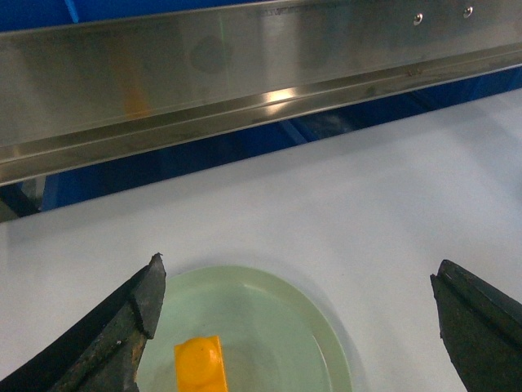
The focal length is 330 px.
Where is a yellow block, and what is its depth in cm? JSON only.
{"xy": [200, 363], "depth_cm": 19.1}
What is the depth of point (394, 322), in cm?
27.5
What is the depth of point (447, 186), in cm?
37.2
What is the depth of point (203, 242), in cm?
30.9
